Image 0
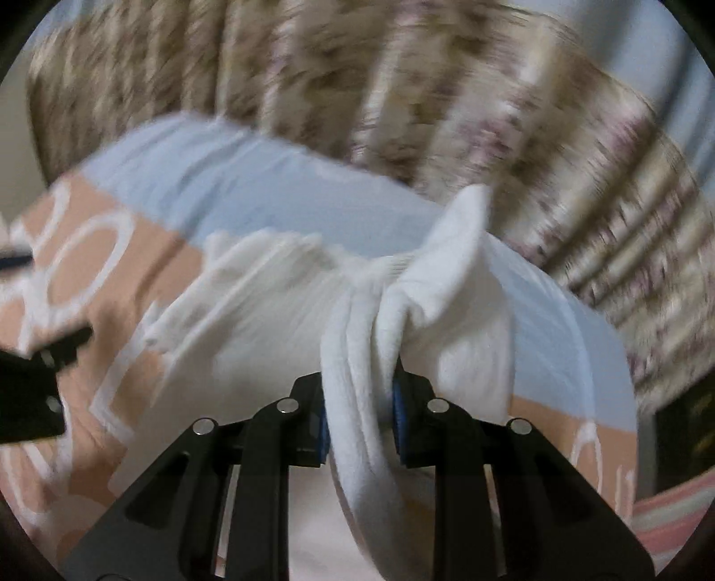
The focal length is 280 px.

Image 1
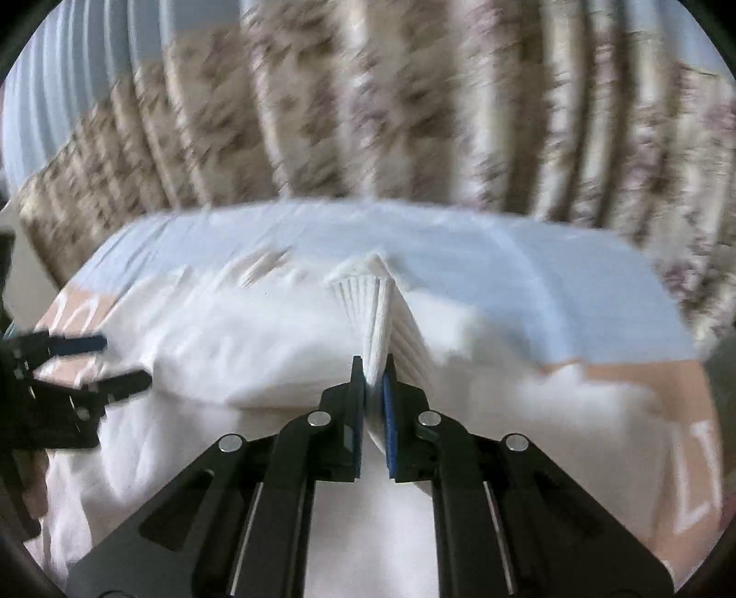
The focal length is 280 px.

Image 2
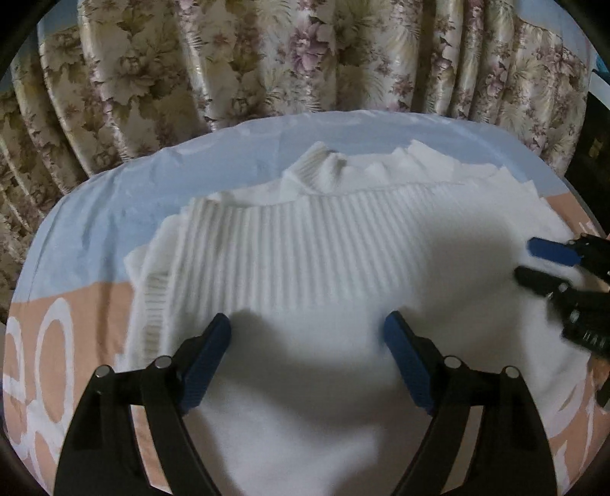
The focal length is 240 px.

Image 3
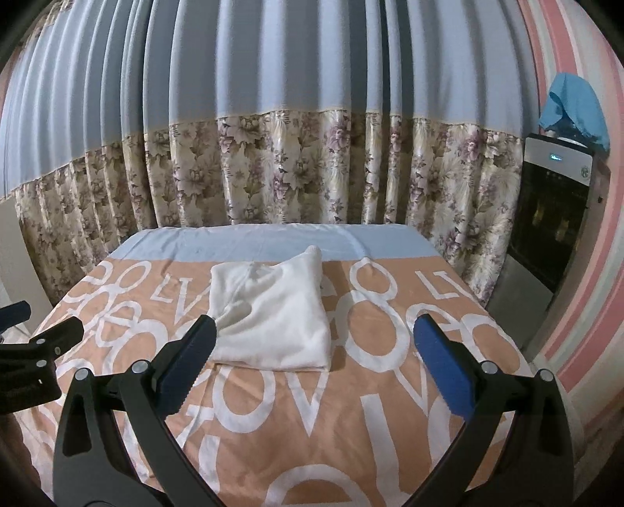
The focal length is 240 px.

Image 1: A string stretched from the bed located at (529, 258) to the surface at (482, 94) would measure 29.4 centimetres.
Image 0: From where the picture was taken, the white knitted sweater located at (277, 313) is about 18.8 centimetres away.
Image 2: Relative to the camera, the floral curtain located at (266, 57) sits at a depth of 39.1 centimetres.
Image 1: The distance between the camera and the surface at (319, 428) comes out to 6.9 centimetres.
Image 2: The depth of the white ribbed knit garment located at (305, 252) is 14.4 centimetres.
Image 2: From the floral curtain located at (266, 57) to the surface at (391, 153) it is 40.6 centimetres.
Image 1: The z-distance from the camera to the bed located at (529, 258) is 25.8 centimetres.
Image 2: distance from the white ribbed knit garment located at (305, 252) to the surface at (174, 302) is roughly 8.6 centimetres
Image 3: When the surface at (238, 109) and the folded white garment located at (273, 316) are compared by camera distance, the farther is the surface at (238, 109).
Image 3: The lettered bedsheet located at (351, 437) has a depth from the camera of 20.8 centimetres.
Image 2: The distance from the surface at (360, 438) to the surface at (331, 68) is 53.2 centimetres.
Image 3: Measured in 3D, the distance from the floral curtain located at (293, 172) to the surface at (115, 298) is 71.1 centimetres.
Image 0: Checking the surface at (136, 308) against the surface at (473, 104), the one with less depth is the surface at (136, 308).
